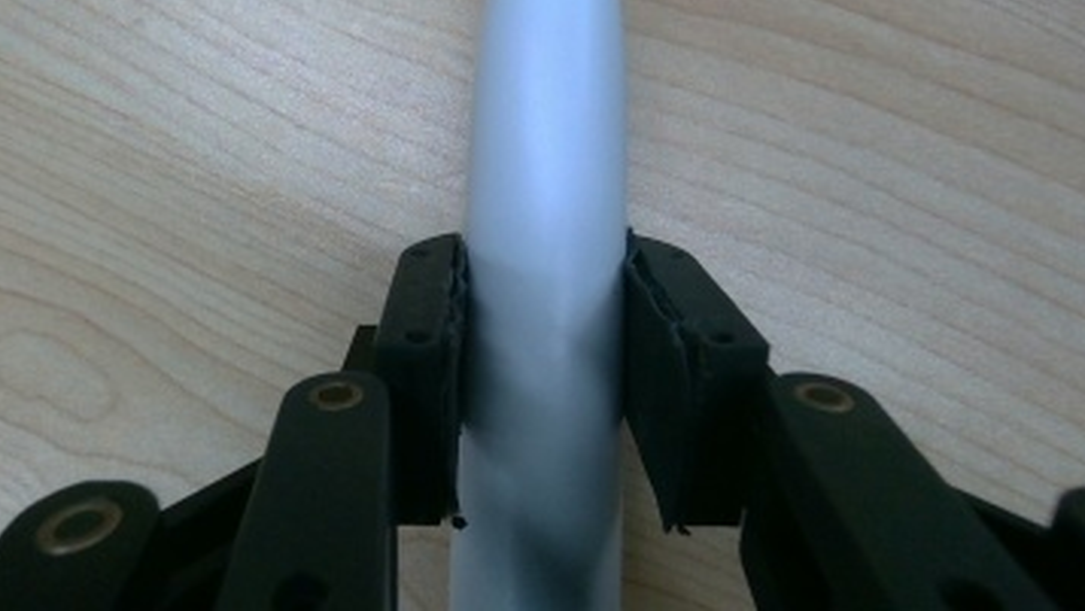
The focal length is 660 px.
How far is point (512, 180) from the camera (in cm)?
8.6
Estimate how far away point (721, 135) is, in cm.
11.5
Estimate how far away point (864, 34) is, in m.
0.115
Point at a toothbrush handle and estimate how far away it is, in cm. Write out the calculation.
Location: (545, 168)
Edges: (466, 245), (624, 247)
Apparent span = √((624 − 466)² + (247 − 245)²) = 158 px
Actual span ≈ 2.1 cm
Depth = focal length × actual span ÷ apparent span = 660 × 2.1 ÷ 158 = 8.8 cm
